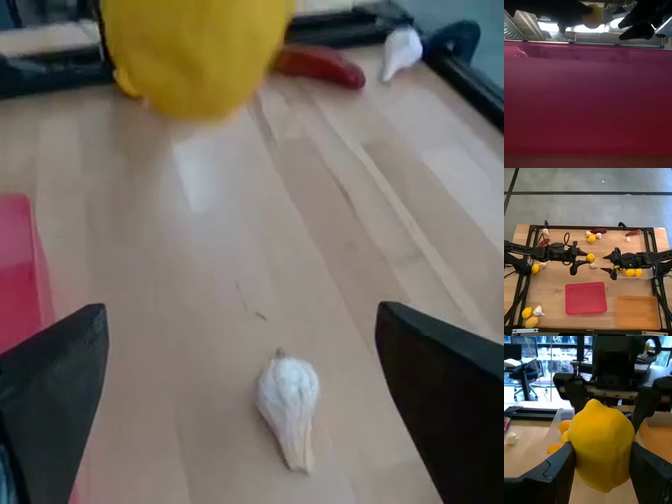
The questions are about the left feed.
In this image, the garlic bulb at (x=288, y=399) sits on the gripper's right.
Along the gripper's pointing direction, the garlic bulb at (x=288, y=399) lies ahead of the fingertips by 0.12m.
